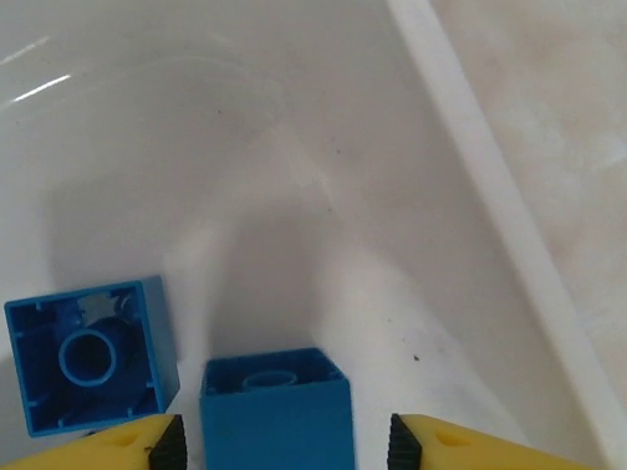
As seen in the photo, which lies farther from the camera: pixel <345, 157> or the blue brick @ <275, 417>?
(A) pixel <345, 157>
(B) the blue brick @ <275, 417>
A
Is pixel <330, 400> more in the foreground than pixel <232, 241>?
(A) No
(B) Yes
B
Measure pixel <330, 400> to the blue brick @ <275, 417>, straight line.
0.5 inches
If I'm looking through this camera, how far away is pixel <173, 82>?
(A) 5.1 inches
(B) 7.6 inches
(C) 3.4 inches
(D) 2.3 inches
A
Tell me the distance between the camera and pixel <314, 209>.
(A) 5.2 inches
(B) 17.2 inches
(C) 9.5 inches
A
What distance is pixel <422, 394> from the camera at?
(A) 5.3 inches
(B) 8.3 inches
A
How far back from the lens is pixel <249, 177>?
(A) 1.1 inches
(B) 3.1 inches
(C) 1.8 inches
(D) 5.2 inches
D
